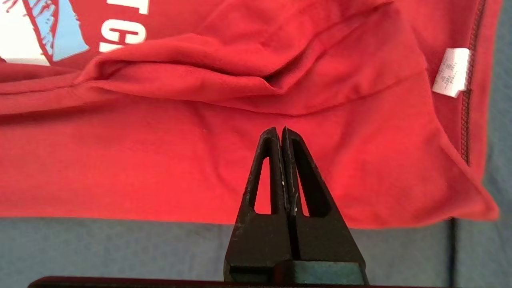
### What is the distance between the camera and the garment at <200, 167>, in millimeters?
~153 mm

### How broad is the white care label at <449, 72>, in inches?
~0.7 in

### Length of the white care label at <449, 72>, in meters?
~0.029 m

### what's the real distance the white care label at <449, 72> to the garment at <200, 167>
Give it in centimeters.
~16.2 cm

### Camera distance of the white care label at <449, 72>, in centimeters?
~15.5 cm

